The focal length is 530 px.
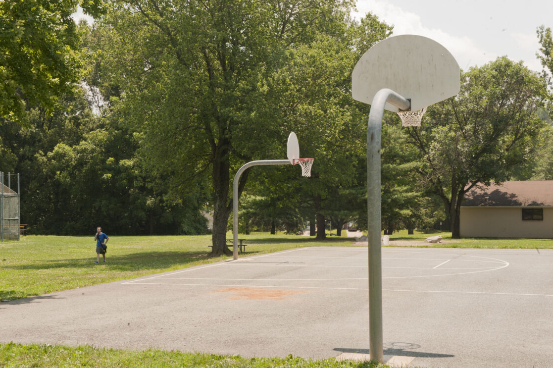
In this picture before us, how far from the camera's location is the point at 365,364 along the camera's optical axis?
6363mm

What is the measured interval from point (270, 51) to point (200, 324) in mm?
19326

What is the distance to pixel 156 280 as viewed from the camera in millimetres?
16208

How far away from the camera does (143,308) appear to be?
11.0 metres

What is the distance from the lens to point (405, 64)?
7.45 m

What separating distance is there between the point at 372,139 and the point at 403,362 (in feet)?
9.24

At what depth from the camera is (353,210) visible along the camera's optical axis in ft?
140

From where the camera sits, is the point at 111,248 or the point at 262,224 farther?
the point at 262,224

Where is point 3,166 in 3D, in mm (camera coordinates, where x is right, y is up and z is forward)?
(-28301, 1849, 55400)

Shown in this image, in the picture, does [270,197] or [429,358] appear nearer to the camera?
[429,358]

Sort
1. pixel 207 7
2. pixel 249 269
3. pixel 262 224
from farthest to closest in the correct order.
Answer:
pixel 262 224, pixel 207 7, pixel 249 269

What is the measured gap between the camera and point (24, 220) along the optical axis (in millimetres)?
59965

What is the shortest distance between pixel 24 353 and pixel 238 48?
21068mm

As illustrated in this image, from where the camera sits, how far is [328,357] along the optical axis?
275 inches

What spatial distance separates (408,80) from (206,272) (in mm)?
12582

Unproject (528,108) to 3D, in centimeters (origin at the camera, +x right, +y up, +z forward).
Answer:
(2015, 601, 4257)

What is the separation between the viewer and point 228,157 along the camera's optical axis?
2735 centimetres

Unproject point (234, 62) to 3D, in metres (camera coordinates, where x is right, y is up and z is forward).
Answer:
(-2.07, 5.98, 26.20)

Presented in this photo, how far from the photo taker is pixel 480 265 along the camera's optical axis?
66.1ft

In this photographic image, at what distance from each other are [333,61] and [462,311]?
19.5m

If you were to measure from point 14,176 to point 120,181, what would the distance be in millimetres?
15391

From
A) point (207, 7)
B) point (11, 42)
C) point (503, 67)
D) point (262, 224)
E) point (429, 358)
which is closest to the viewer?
point (429, 358)

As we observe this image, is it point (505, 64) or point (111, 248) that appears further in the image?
point (505, 64)
